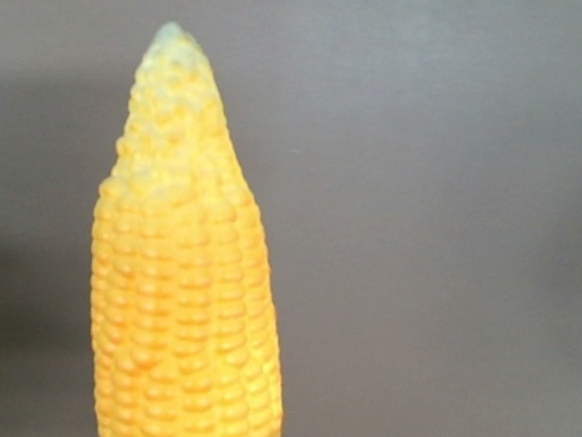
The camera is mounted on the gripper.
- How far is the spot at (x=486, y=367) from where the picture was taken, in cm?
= 46.8
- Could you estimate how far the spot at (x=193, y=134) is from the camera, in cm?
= 11.9
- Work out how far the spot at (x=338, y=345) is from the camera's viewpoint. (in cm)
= 44.7
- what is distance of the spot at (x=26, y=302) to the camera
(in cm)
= 40.5
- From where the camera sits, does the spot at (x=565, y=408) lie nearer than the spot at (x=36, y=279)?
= No.
